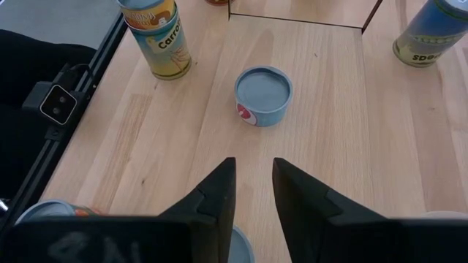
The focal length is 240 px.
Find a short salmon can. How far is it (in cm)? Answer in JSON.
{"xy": [264, 95], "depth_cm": 27.1}
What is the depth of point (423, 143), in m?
0.317
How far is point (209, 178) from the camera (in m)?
0.082
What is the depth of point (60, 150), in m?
0.325
